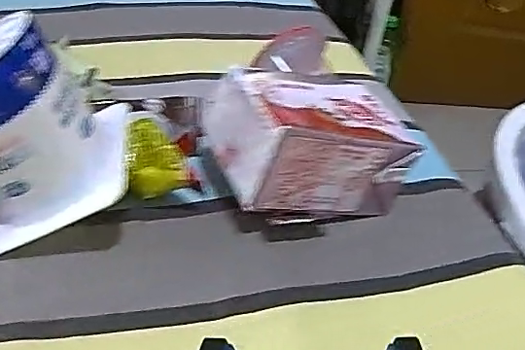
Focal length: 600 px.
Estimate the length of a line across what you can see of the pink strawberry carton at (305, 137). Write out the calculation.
True span ≈ 7.8 cm
Opposite edges: (251, 63), (364, 217)
Apparent span = sqrt((364 - 251)^2 + (217 - 63)^2) = 191 px
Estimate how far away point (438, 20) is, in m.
1.274
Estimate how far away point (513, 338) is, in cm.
21.5
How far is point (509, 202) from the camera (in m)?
0.277
